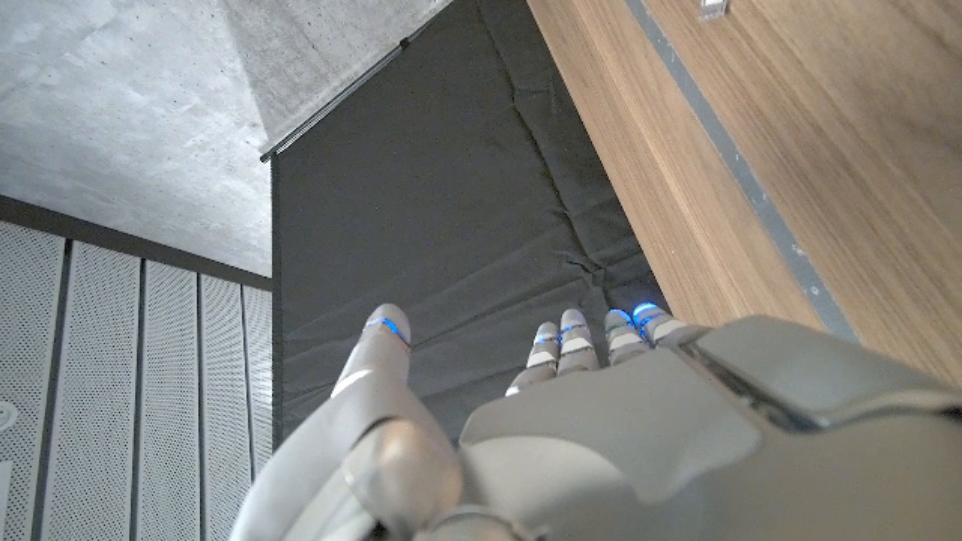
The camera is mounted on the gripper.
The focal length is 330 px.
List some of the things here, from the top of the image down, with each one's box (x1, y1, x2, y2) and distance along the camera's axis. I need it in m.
- black fabric curtain: [274, 0, 664, 439], 0.735 m
- wooden cabinet: [529, 0, 962, 385], 0.168 m

